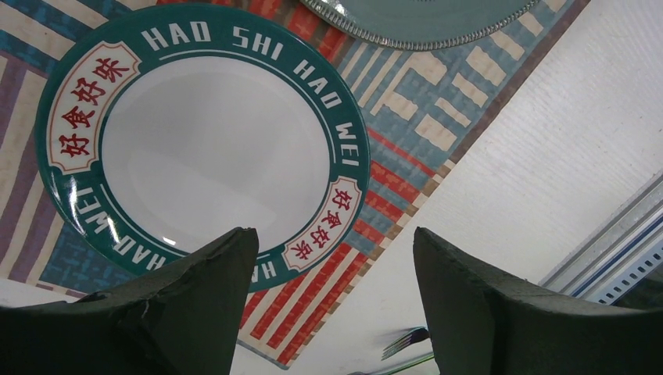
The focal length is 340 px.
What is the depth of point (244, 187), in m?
0.242
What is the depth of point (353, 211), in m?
0.248
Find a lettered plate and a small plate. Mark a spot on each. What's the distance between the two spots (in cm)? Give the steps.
Lettered plate: at (201, 130), depth ≈ 21.9 cm
Small plate: at (410, 25), depth ≈ 19.9 cm
Difference across the image ≈ 14.4 cm
Depth difference = 21.9 − 19.9 = 2.0 cm
Distance = √(difference across the image² + depth difference²) = √(14.4² + 2.0²) = 14.5 cm
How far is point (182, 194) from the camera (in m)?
0.237
